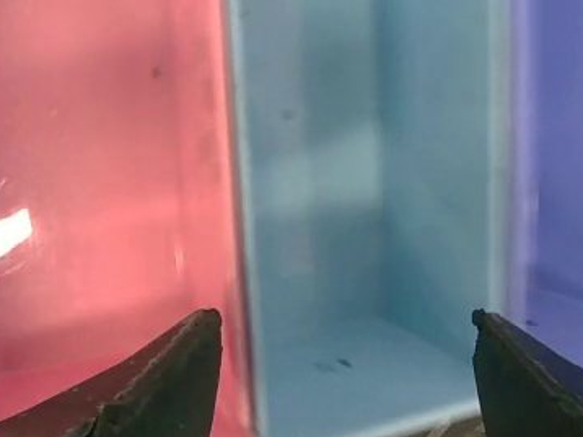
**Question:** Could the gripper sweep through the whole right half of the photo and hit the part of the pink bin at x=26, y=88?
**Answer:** No

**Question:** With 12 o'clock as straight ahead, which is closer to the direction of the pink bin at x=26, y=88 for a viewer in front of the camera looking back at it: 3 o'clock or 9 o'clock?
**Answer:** 3 o'clock

